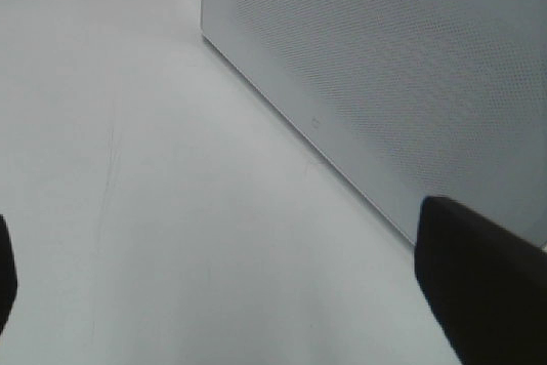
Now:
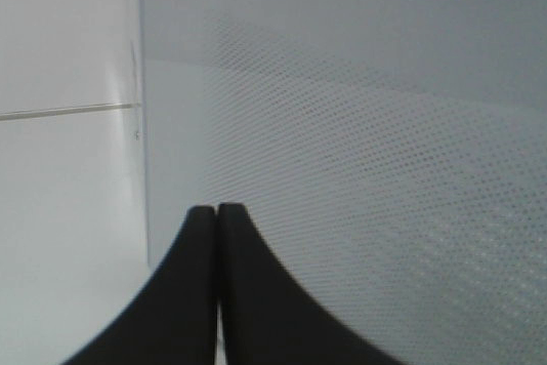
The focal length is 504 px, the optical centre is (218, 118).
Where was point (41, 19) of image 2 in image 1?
out of view
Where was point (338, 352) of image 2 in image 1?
on the gripper
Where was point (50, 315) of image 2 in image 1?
[173, 33]
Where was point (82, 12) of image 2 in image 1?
out of view
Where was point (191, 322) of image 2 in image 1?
on the gripper
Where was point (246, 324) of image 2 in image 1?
on the gripper
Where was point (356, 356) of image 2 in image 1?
on the gripper
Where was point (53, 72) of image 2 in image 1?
out of view
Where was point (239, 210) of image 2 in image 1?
on the gripper
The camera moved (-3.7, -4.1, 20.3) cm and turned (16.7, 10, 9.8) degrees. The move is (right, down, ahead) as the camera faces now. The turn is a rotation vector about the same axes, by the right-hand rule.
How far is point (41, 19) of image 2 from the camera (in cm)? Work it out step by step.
In image 1: out of view, so can't triangulate
Depth ≈ 74.0 cm
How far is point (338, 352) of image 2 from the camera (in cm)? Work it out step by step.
In image 1: it moves with the camera, so can't triangulate
Depth ≈ 6.3 cm
